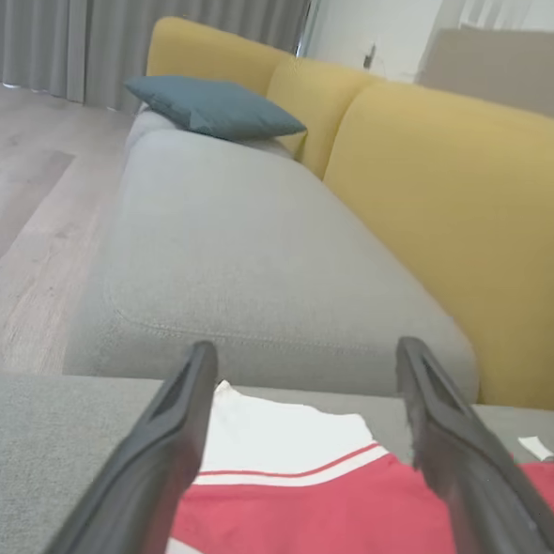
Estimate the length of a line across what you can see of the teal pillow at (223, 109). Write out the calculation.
True span ≈ 62.7 cm
Opposite edges: (128, 90), (304, 126)
Span in pixels = √((304 - 128)² + (126 - 90)²) = 180 px
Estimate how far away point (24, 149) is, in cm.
189.5
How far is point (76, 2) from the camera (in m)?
2.797
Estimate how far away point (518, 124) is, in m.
0.809
